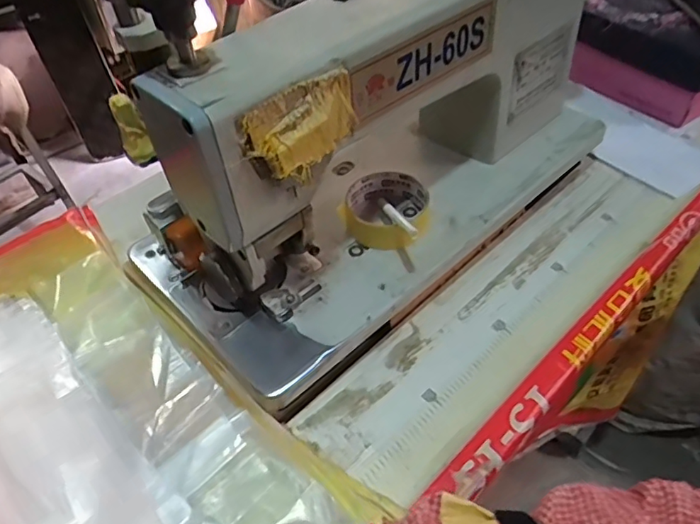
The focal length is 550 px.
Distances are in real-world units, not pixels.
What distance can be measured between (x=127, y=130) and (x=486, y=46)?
1.021 feet

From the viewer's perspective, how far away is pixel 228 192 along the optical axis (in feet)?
1.20

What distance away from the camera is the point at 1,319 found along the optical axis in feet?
1.53

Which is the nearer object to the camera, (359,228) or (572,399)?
(359,228)

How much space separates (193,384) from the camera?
0.45 metres

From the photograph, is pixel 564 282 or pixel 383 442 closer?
pixel 383 442

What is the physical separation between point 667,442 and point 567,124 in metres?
0.91

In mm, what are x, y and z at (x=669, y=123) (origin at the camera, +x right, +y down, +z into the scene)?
(422, -183, 721)

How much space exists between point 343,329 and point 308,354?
0.117 ft

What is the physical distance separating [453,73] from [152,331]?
0.34m

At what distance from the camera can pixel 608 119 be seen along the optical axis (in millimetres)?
774

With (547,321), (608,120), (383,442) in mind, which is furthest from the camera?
(608,120)

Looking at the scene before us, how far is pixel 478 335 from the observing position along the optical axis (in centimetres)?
50.8

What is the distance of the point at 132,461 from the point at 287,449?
111 millimetres

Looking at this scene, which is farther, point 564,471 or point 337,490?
point 564,471

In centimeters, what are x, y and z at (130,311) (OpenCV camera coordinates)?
(-20.0, 4.5, 49.6)

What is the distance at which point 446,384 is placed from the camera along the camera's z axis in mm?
475

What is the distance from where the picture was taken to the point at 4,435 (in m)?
0.38

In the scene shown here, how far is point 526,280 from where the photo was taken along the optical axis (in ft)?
1.80

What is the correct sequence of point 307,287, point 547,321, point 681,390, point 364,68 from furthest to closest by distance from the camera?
point 681,390 → point 547,321 → point 307,287 → point 364,68

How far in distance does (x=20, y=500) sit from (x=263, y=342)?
195mm

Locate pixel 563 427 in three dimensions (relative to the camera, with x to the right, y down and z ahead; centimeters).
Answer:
(39.7, 30.7, 101.4)

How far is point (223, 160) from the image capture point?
0.35m
